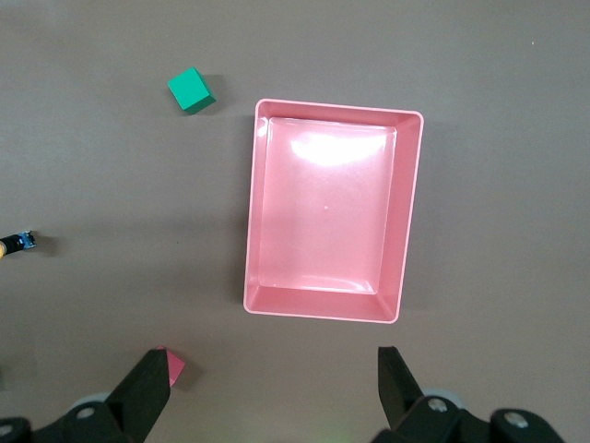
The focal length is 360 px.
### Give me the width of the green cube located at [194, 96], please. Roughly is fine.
Approximately 5 cm

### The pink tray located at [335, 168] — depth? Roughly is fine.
Approximately 62 cm

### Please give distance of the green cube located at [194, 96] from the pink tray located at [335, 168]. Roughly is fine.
Approximately 26 cm

